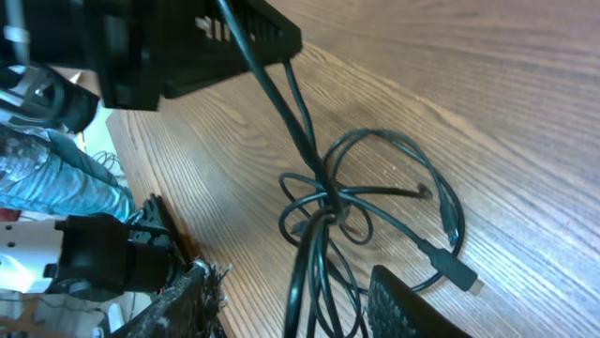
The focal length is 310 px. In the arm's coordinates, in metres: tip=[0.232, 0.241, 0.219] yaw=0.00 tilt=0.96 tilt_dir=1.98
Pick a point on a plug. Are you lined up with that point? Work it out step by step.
Plug: at (450, 268)
Spot straight below the gripper: (421, 296)
Error right in the image ≈ 0.029 m
Error up in the image ≈ 0.023 m
Image right, in the arm's axes = (cos(yaw), sin(yaw)) = (cos(0.00), sin(0.00)) = (1.000, 0.000)
Image up, in the arm's axes = (-sin(yaw), cos(yaw)) = (0.000, 1.000)
Move = error right · image right + error up · image up = 0.029 · (1.000, 0.000) + 0.023 · (0.000, 1.000) = (0.029, 0.023) m
Goal = tip + move = (0.232, 0.241) + (0.029, 0.023) = (0.261, 0.264) m
Distance to move = √(0.029² + 0.023²) = 0.037 m
Lined up (within 0.02 m)? 0.037 ≥ 0.02, so no
